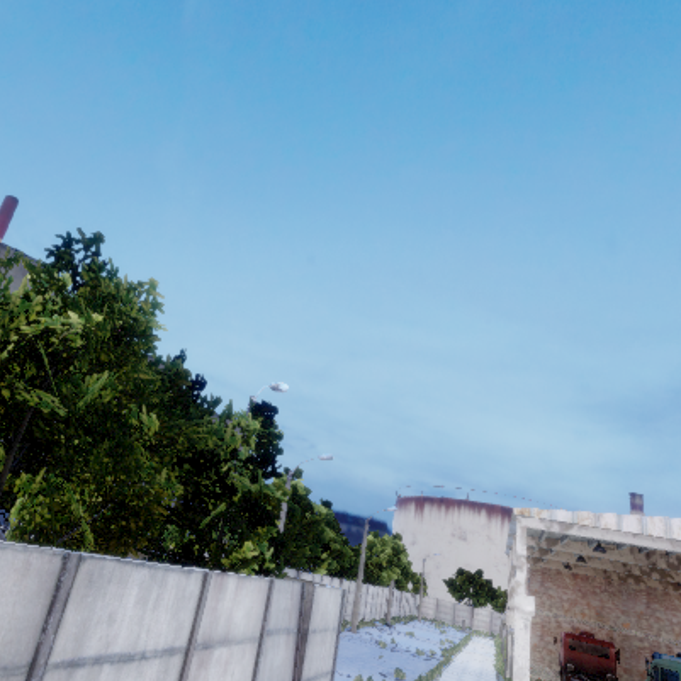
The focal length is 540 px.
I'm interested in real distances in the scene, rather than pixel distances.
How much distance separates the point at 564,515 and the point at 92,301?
2295 centimetres

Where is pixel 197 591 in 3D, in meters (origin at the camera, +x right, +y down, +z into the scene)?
(-1.93, 3.31, 7.03)

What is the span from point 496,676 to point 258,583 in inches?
1454

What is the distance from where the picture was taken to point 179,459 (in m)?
11.9

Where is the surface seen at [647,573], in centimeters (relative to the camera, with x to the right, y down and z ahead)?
(1737, 1351, 3507)

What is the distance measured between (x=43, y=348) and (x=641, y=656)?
4560cm

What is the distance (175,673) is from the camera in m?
6.63

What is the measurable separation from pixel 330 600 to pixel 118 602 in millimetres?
8942

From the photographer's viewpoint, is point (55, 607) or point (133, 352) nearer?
point (55, 607)

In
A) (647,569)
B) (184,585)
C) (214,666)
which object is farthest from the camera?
(647,569)

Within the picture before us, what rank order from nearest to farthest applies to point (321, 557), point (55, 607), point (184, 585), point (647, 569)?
1. point (55, 607)
2. point (184, 585)
3. point (647, 569)
4. point (321, 557)

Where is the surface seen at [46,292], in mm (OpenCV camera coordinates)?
(-4426, -703, 7545)

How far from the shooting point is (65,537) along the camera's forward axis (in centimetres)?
597

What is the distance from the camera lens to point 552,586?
42.5 meters

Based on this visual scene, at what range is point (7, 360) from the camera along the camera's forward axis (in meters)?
4.84

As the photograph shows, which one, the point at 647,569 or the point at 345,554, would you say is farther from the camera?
the point at 345,554

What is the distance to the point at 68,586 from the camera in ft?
15.6

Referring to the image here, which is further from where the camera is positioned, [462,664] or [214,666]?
[462,664]

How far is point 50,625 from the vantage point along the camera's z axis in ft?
14.9

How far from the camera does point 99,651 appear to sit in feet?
17.1

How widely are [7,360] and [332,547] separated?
160ft

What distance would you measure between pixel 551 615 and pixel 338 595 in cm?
3388

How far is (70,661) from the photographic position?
482 cm
